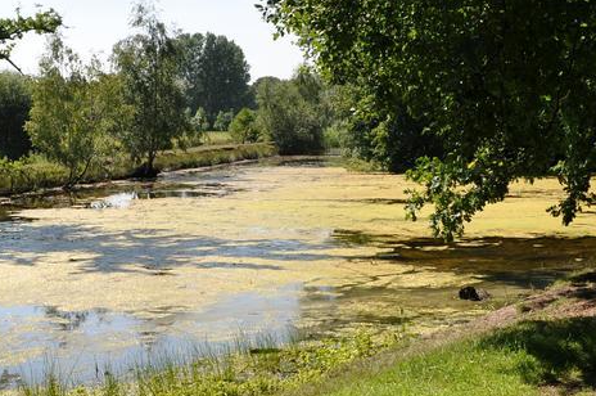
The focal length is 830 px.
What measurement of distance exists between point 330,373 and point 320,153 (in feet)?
225

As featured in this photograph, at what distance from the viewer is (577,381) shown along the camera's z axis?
837 cm

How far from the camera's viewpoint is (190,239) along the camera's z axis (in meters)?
25.4

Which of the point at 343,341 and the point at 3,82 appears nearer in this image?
the point at 343,341

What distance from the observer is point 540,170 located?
487 inches

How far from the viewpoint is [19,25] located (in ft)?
102

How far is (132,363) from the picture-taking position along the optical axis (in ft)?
41.5

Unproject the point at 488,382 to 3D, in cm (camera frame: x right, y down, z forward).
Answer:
(194, 185, 856)

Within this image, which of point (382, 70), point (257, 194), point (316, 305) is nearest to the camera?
point (382, 70)

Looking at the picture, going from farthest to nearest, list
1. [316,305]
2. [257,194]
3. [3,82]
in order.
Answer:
[3,82], [257,194], [316,305]

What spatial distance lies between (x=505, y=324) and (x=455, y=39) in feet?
13.1

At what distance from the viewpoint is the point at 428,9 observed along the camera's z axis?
10.6 meters

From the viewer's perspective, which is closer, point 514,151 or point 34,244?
point 514,151

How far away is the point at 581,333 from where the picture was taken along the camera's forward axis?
9.88m

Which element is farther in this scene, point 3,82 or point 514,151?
point 3,82

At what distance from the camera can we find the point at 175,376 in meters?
11.3

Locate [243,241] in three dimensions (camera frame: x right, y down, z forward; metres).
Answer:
(-1.56, 1.22, 24.58)

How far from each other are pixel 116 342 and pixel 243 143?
213 feet

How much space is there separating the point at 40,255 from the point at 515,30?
16.5m

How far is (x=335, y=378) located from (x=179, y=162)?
5217cm

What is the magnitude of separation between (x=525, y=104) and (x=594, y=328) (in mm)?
2897

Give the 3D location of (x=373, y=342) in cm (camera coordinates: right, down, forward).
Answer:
(116, 218, 1288)

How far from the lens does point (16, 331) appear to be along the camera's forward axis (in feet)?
49.4
